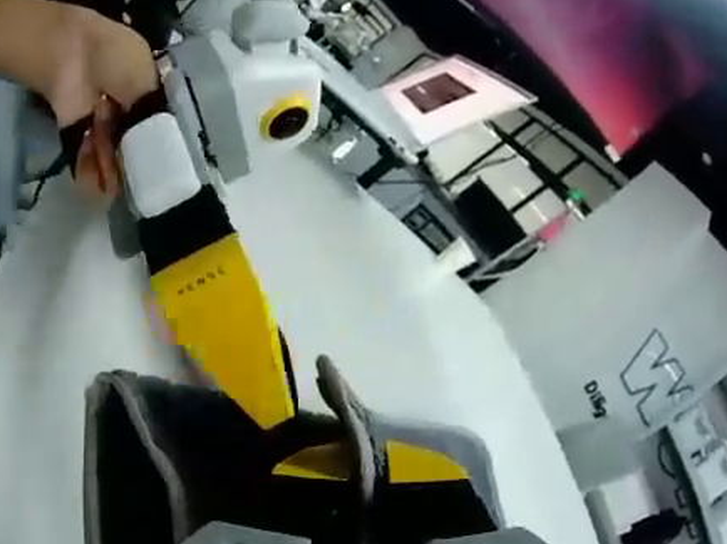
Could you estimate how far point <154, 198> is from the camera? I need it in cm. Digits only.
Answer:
9
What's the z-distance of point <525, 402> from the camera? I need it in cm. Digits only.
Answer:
76
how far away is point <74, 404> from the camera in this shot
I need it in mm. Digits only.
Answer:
106
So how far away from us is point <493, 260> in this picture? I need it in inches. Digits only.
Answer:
106
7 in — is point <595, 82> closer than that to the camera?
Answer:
no
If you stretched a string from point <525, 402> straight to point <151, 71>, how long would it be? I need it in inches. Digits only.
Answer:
36
